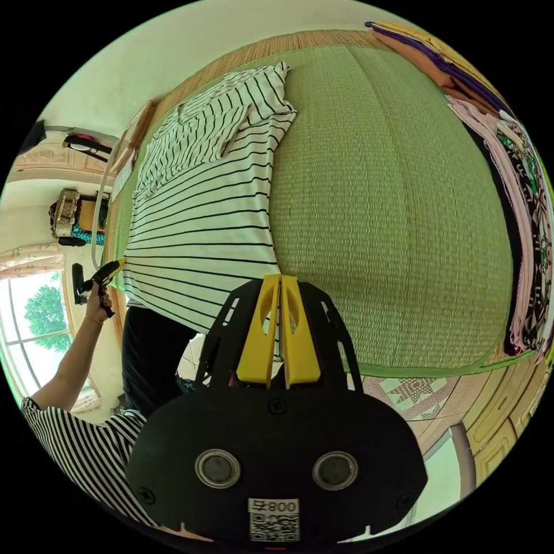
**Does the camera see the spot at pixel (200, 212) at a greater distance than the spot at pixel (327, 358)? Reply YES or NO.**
YES.

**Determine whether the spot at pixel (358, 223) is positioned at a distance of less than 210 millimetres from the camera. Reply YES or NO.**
YES.

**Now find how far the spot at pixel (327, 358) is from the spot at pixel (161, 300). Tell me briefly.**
They're about 353 millimetres apart.

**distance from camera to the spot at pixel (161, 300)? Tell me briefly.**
Roughly 293 millimetres from the viewpoint.

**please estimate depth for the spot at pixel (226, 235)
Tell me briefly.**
219 millimetres.

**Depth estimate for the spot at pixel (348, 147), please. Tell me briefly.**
Its depth is about 151 millimetres.

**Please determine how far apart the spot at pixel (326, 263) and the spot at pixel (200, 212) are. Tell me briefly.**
Around 220 millimetres, point to point.

